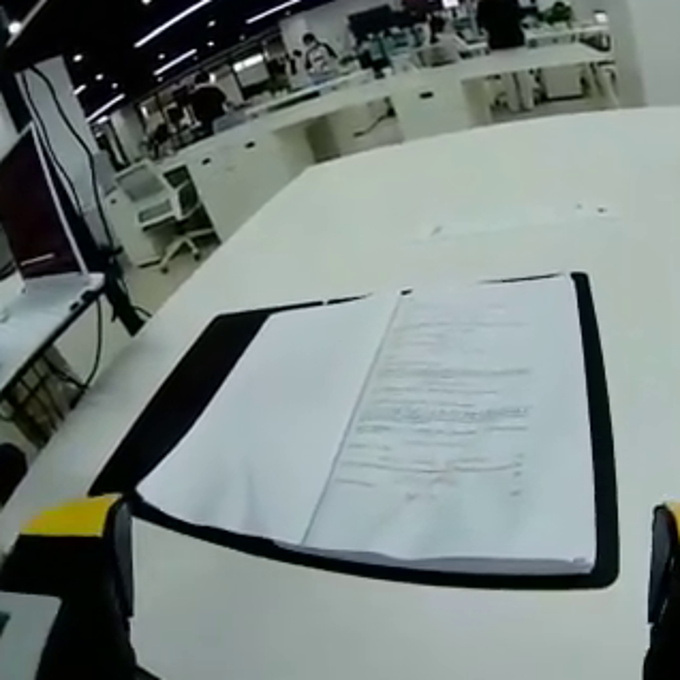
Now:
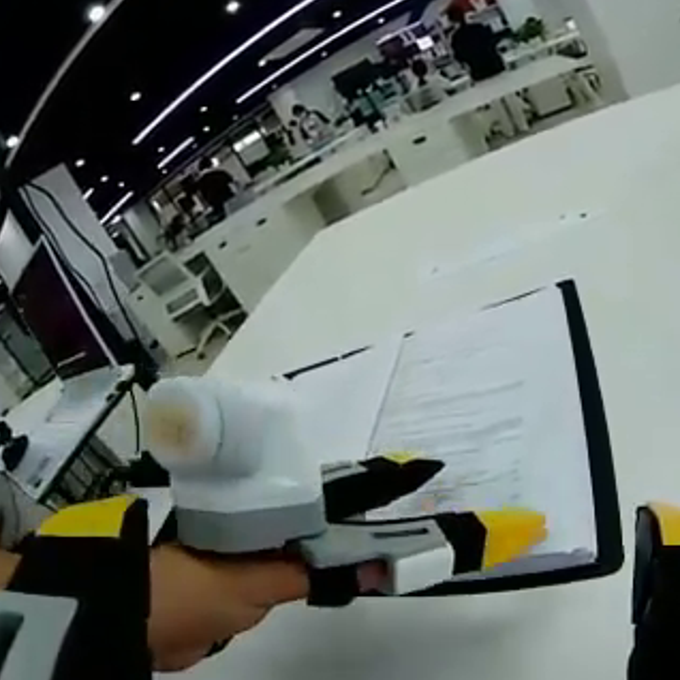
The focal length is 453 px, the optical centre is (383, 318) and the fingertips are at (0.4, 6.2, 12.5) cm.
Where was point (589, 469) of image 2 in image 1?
[592, 475]
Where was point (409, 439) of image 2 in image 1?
[400, 408]
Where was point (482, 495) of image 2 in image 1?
[479, 484]
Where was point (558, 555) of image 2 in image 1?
[558, 561]
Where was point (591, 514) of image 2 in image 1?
[592, 521]
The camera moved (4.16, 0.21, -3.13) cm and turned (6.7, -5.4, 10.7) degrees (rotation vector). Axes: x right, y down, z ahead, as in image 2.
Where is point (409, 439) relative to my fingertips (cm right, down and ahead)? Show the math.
In image 1: (400, 408)
Lens distortion: small
Corrected for the turn = (400, 408) rotated by (-6.7, 5.4, -10.7) degrees = (466, 456)
Disparity in x = 466 − 409 = 57 px
Pixels from centre = 466 − 383 = 83 px
Depth = (focal length × move right − pixels from centre × move ahead) ÷ disparity = (453 × 4.16 − 83 × (-3.13)) ÷ 57 = (1884.48 − (-259.79)) ÷ 57 = 2144.27 ÷ 57 = 37.6 cm
Right of the camera ≈ 2.2 cm
Down from the camera ≈ 10.3 cm
From the fingertips = (right, down, depth) − fingertips = (2.2, 10.3, 37.6) − (0.4, 6.2, 12.5) = (1.8, 4.1, 25.1) cm
If I closed now, would that point be between the fingertips? no
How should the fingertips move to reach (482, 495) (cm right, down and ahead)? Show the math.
In image 1: (479, 484)
Lens distortion: noticeable, but triangulation still works here
Corrected for the turn = (479, 484) rotated by (-6.7, 5.4, -10.7) degrees = (568, 526)
Disparity in x = 568 − 482 = 86 px
Pixels from centre = 568 − 383 = 185 px
Depth = (focal length × move right − pixels from centre × move ahead) ÷ disparity = (453 × 4.16 − 185 × (-3.13)) ÷ 86 = (1884.48 − (-579.05)) ÷ 86 = 2463.53 ÷ 86 = 28.6 cm
Right of the camera ≈ 6.7 cm
Down from the camera ≈ 12.0 cm
From the fingertips = (right, down, depth) − fingertips = (6.7, 12.0, 28.6) − (0.4, 6.2, 12.5) = (6.3, 5.8, 16.1) cm
If I closed now, would that point be between the fingertips? no
